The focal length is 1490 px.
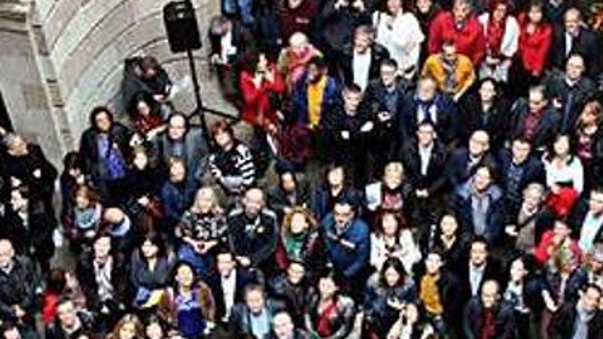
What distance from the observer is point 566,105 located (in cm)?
1297

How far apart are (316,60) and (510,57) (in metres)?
1.83

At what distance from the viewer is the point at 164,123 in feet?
44.1

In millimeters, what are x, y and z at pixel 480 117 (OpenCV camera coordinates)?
(1581, -463, 13056)

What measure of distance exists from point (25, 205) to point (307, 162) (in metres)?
2.82

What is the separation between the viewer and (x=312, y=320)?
38.7 ft

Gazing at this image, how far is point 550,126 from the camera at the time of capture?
41.9 feet

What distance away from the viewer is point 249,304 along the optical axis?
11554 mm

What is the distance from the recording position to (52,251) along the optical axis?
13.4m

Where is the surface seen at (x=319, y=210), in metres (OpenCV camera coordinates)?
(0.15, 0.35, 12.56)

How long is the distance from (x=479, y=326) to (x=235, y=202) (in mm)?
2618

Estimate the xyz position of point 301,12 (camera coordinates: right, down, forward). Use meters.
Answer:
(0.00, -1.50, 14.12)

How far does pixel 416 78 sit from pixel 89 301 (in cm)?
362

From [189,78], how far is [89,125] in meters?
1.61

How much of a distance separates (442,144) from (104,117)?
2938 millimetres

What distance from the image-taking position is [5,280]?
12.2 meters

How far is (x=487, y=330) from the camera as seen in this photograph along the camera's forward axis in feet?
38.9

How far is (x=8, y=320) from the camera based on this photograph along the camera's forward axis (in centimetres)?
1186
